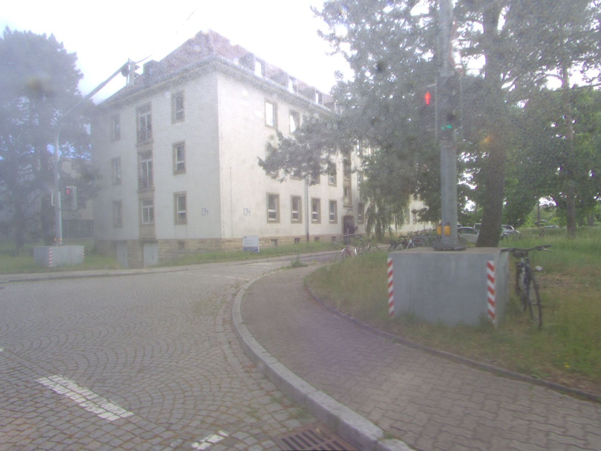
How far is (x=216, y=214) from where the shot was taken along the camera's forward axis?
80.6 feet

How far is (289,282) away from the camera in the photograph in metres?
10.4

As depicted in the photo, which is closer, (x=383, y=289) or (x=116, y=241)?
(x=383, y=289)

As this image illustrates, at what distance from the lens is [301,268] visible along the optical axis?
48.4 feet

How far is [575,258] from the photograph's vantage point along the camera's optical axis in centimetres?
1004

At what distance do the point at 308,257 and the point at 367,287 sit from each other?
1450cm

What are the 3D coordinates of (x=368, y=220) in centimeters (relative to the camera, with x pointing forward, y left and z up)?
(3970, -736, 51)

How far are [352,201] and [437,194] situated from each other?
36.3 feet

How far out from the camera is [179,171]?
26781 mm

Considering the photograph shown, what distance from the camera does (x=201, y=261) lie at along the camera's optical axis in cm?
2022

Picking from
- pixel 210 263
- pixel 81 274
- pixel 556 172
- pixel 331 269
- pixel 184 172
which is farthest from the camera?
pixel 184 172

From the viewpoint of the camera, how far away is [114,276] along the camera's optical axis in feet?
45.9

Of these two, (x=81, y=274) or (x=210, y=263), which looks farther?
(x=210, y=263)

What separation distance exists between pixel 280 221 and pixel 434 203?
11519 mm

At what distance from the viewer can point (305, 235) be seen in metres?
31.8

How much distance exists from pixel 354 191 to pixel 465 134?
3429cm

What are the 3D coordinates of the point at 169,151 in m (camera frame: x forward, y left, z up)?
(27.54, 9.54, 5.23)

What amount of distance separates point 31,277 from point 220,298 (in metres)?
10.1

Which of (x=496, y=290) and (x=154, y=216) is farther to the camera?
(x=154, y=216)

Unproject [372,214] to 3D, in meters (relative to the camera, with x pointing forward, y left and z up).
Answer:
(38.70, -7.65, 1.11)

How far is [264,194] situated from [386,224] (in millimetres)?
15176

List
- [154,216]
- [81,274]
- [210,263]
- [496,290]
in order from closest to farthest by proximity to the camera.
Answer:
[496,290] < [81,274] < [210,263] < [154,216]

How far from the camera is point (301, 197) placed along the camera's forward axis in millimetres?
31431
